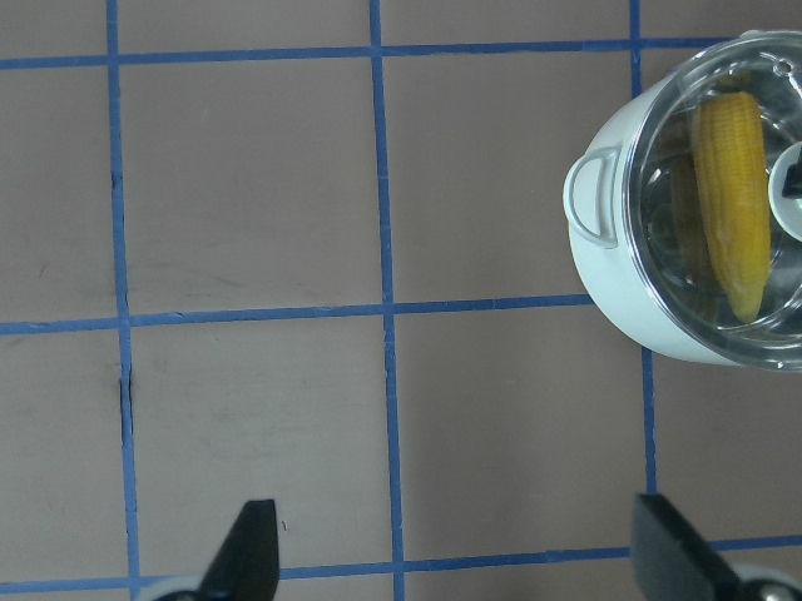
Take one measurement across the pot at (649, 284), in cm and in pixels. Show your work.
Real span ≈ 22.3 cm
Opposite edges: (682, 64), (682, 358)
Span in the image = 358 - 64 = 294 px
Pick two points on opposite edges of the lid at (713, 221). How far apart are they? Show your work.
Real span ≈ 21.5 cm
Opposite edges: (713, 46), (713, 348)
Span in the image = 348 - 46 = 302 px
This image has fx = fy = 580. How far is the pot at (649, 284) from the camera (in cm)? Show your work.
Distance = focal length × real span / span in the image = 580 × 22.3 / 294 = 44.0 cm
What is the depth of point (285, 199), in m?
0.532
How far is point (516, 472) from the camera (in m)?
0.537
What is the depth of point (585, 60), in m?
0.541
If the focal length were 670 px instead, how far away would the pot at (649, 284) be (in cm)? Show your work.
Distance = focal length × real span / span in the image = 670 × 22.3 / 294 = 50.8 cm
